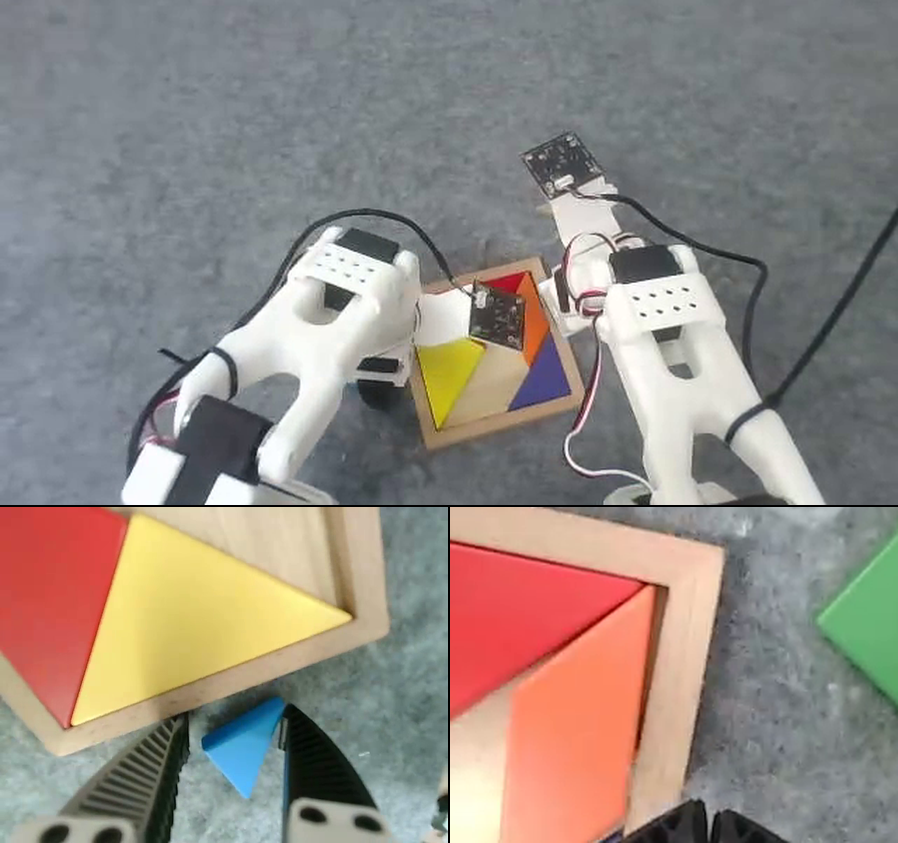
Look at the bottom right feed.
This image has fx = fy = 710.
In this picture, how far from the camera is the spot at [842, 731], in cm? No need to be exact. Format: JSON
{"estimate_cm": 16}
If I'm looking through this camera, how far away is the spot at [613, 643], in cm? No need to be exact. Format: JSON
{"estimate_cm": 15}
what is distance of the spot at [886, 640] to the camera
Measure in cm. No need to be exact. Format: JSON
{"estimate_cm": 15}
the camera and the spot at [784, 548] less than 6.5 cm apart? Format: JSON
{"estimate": false}
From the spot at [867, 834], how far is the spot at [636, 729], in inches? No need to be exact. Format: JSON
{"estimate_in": 2}
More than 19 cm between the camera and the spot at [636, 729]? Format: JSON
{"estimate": false}
